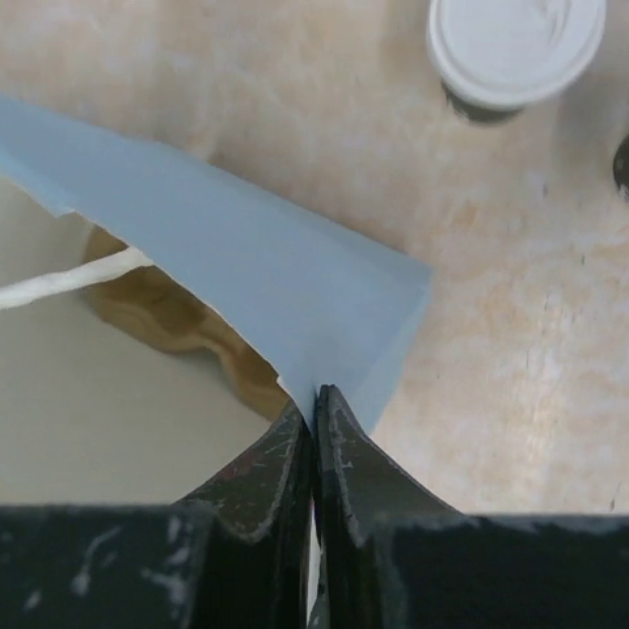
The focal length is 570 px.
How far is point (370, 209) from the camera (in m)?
0.422
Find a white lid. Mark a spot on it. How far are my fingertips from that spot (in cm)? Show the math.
Where the fingertips would meet: at (316, 396), depth ~ 14.9 cm
White lid: at (510, 46), depth ~ 28.9 cm
Forward = object depth - fingertip depth = 28.9 - 14.9 = 14.0 cm
Right of the fingertips ~ 9.6 cm
Down from the fingertips ~ -16.0 cm
Straight-line distance = sqrt(forward**2 + right**2 + down**2) = sqrt(14.0**2 + 9.6**2 + (-16.0)**2) = 23.3 cm
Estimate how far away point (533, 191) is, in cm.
40.6
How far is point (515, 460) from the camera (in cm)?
42.2
